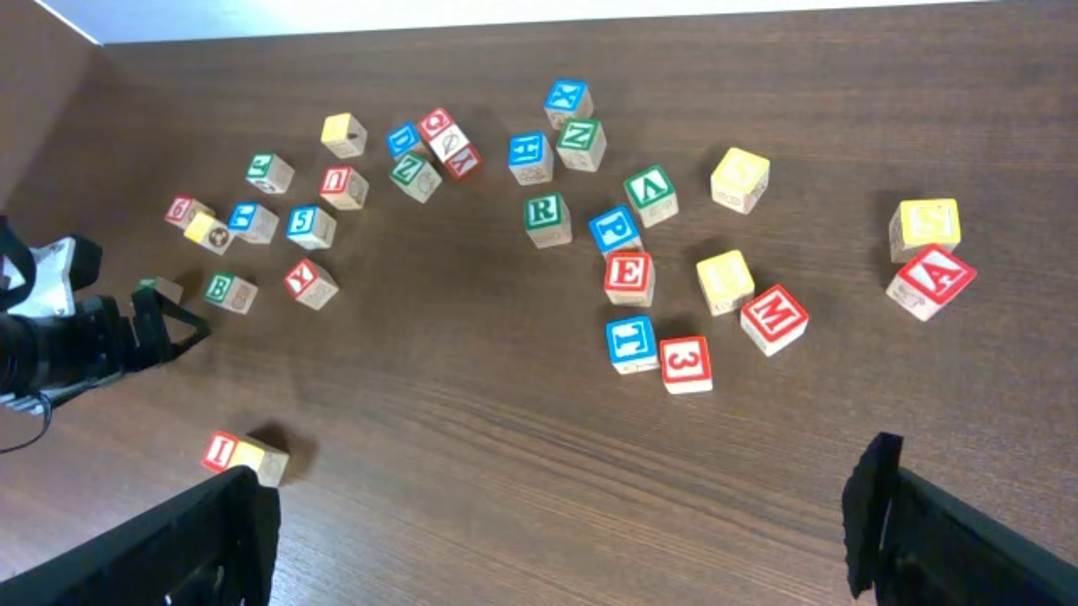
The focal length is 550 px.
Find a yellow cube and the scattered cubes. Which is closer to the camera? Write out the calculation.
Yellow cube: pixel (927, 223), depth: about 34.0 cm
Scattered cubes: pixel (649, 271), depth: about 38.9 cm
Comparison: 34.0 < 38.9
Answer: yellow cube
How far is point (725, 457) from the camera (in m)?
0.356
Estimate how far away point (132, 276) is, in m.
0.625
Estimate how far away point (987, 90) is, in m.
0.388
